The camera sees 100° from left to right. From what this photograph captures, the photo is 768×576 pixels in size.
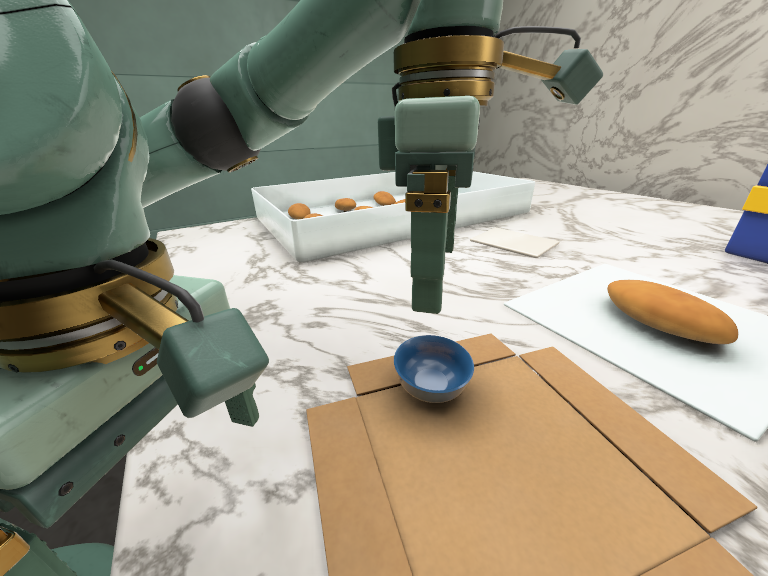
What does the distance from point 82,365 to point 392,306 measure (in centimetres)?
39.8

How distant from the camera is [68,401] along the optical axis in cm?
11.6

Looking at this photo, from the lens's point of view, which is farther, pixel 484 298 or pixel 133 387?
pixel 484 298

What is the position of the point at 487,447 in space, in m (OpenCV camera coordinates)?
(0.090, 0.138, 0.278)

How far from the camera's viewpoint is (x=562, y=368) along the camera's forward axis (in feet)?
1.181

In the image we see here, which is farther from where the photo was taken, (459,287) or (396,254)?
(396,254)

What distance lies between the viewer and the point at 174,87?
1323 millimetres

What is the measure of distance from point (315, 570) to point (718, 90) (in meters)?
1.580

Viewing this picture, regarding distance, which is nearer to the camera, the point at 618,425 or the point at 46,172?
the point at 46,172

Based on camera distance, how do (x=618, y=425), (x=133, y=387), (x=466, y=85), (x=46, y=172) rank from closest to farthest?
(x=46, y=172) < (x=133, y=387) < (x=466, y=85) < (x=618, y=425)

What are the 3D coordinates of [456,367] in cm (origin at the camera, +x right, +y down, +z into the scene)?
(7.8, 8.5, 34.4)

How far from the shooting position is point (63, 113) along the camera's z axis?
8.9 cm

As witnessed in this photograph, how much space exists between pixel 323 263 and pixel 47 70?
22.34 inches

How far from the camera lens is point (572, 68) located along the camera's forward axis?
20.0 centimetres

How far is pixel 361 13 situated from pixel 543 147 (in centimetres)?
162.2

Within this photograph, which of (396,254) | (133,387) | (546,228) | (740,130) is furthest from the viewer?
(740,130)

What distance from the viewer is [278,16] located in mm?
1404

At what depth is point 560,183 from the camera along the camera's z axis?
1.373 meters

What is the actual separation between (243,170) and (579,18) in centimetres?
157.8

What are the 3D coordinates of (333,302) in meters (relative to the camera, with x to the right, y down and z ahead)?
(-0.081, 0.023, 0.514)

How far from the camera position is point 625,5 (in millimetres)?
1152

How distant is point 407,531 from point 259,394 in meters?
0.200

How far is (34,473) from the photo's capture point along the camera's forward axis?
0.355ft
